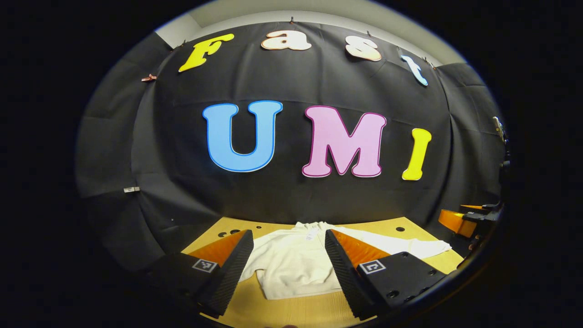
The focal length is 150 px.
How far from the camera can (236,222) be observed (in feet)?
2.299

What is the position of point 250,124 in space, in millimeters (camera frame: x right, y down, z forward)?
(-162, -191, 546)

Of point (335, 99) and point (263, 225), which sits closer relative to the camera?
point (335, 99)

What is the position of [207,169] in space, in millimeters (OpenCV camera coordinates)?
(-390, 16, 609)

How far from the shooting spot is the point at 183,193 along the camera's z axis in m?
0.642

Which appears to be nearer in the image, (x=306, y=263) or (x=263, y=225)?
(x=306, y=263)

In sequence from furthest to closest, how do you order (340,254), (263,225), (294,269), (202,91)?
(263,225) > (202,91) > (294,269) > (340,254)

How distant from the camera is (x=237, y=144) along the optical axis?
22.36 inches

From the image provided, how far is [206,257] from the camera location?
0.256ft

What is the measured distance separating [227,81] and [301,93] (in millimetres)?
340

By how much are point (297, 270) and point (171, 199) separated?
752 mm

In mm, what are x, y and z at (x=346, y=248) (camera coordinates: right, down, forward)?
(49, 80, 101)

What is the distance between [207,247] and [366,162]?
24.34 inches

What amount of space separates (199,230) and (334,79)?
1133mm

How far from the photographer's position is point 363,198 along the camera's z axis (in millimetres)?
620

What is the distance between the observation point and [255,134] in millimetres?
557

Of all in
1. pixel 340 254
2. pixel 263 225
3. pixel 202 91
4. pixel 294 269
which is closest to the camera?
pixel 340 254

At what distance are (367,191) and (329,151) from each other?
0.289 metres

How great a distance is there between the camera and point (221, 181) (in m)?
0.633

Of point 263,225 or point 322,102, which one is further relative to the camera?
point 263,225

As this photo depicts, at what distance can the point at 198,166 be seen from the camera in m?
0.603

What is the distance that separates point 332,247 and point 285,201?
0.552 m

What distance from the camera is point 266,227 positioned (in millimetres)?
685
